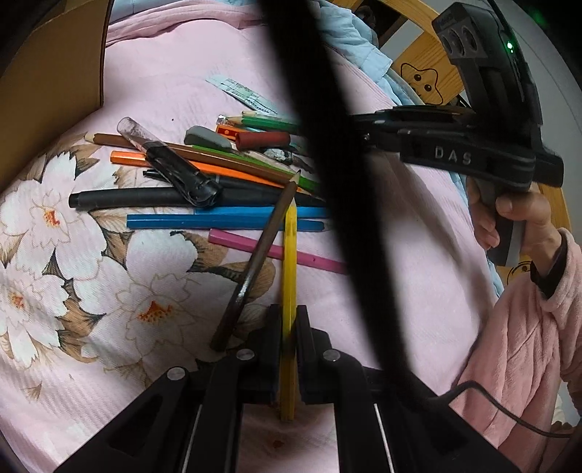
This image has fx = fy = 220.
[request] closest to cam between pixel (375,299) and pixel (255,409)?
[reply] pixel (255,409)
[request] Depth to pixel (308,214), please. I need it in millimeters. No need to be exact.
[reply] 145 mm
[request] Is pixel (432,281) nearer than 140 mm to the camera or not?
[reply] no
